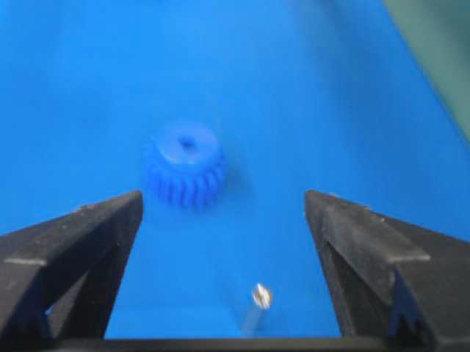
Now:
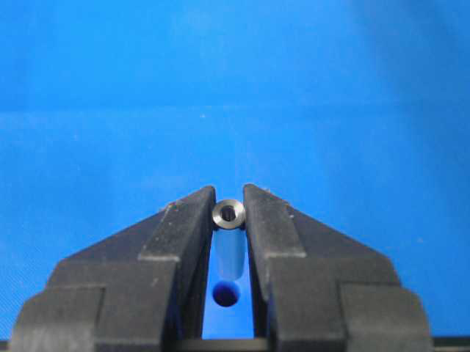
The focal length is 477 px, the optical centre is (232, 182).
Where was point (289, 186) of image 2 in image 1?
[240, 119]
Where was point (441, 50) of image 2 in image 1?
[356, 57]
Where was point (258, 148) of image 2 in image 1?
[221, 96]
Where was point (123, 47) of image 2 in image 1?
[131, 30]
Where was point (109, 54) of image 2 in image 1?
[121, 33]
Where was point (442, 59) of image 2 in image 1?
[355, 62]
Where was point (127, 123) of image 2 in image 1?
[132, 72]
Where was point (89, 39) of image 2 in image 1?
[108, 22]
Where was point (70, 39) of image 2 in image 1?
[94, 21]
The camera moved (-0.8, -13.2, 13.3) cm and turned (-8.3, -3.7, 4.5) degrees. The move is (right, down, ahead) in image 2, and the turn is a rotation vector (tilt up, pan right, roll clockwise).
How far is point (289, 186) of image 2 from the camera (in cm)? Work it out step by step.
Match in image 1: (240, 119)
Lens distortion: small
Corrected for the turn = (240, 119) rotated by (8.3, 3.7, -4.5) degrees = (264, 45)
Parallax in y = 45 − 186 = -141 px
Pixels from centre = 45 − 182 = -137 px
Depth = (focal length × move down − pixels from centre × move ahead) ÷ parallax = (477 × (-13.2) − (-137) × 13.3) ÷ (-141) = (-6296.4 − (-1822.1)) ÷ (-141) = -4474.3 ÷ (-141) = 31.7 cm
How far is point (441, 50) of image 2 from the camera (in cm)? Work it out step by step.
Match in image 1: (356, 57)
Lens distortion: small
Corrected for the turn = (356, 57) rotated by (8.3, 3.7, -4.5) degrees = (383, -35)
Parallax in y = -35 − 50 = -85 px
Pixels from centre = -35 − 182 = -217 px
Depth = (focal length × move down − pixels from centre × move ahead) ÷ parallax = (477 × (-13.2) − (-217) × 13.3) ÷ (-85) = (-6296.4 − (-2886.1)) ÷ (-85) = -3410.3 ÷ (-85) = 40.1 cm
